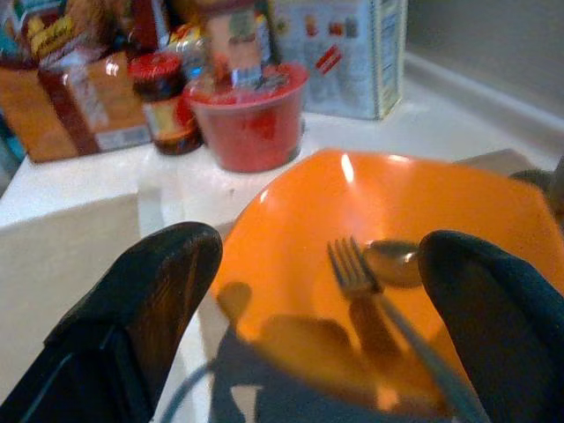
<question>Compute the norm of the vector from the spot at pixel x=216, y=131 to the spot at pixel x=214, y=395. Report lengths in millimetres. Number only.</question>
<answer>244</answer>
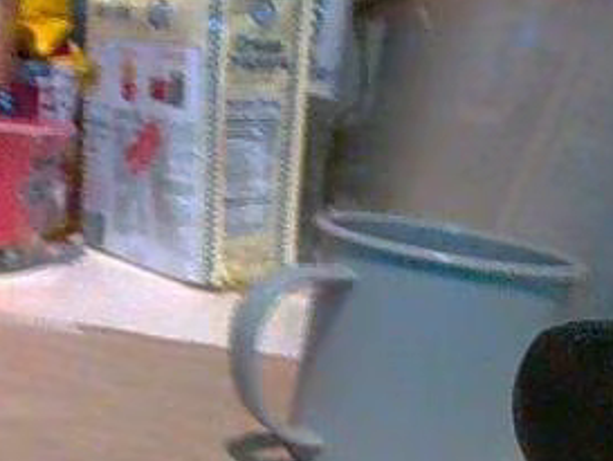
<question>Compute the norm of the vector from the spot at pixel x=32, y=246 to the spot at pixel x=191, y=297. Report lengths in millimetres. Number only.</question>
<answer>97</answer>
